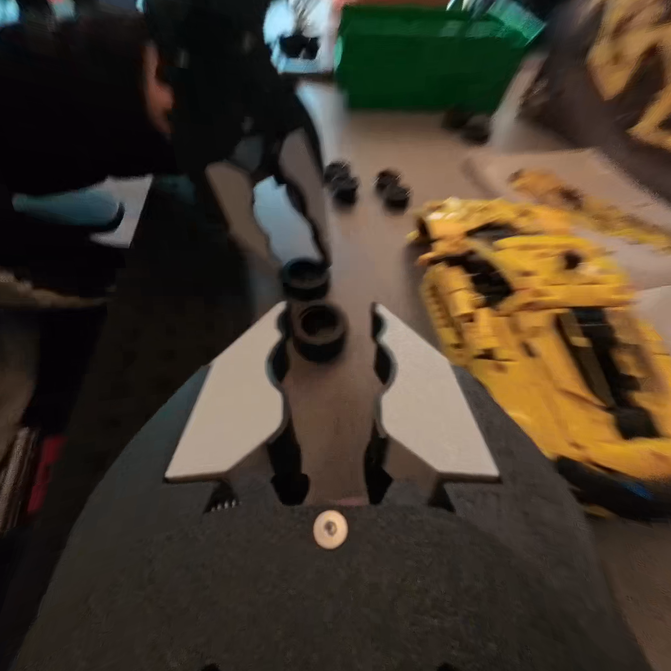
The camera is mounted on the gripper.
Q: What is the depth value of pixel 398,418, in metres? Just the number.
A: 0.075
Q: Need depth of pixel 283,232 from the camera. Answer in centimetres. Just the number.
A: 29.8
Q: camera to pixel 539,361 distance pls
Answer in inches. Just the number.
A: 6.3
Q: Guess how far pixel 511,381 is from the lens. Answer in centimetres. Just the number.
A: 15.7
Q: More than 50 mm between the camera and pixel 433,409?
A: Yep.
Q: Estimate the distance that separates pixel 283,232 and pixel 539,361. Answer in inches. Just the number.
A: 9.9
